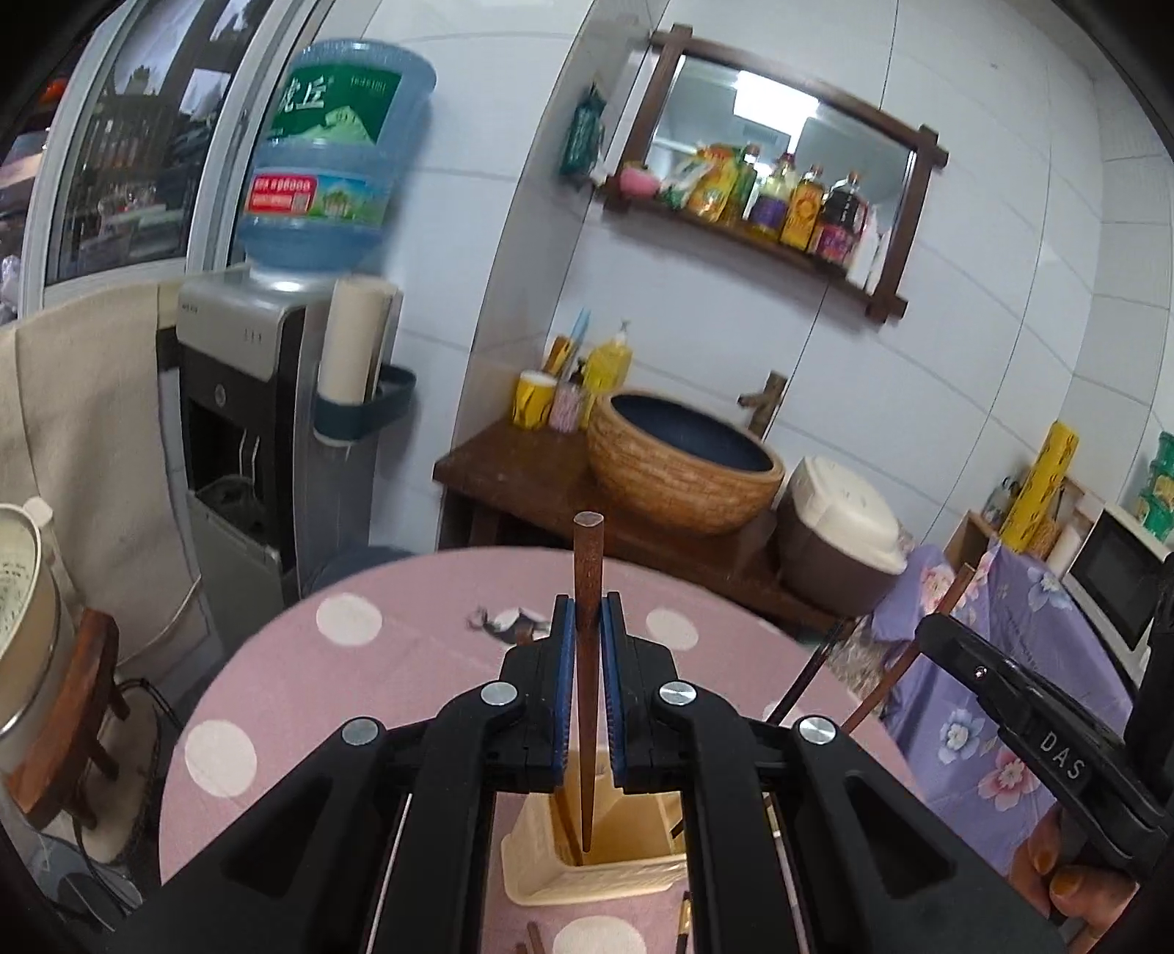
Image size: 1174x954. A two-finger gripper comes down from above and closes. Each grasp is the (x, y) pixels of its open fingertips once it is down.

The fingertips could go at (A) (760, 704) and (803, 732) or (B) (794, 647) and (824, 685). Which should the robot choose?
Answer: B

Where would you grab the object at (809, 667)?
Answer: [[790, 656], [829, 682]]

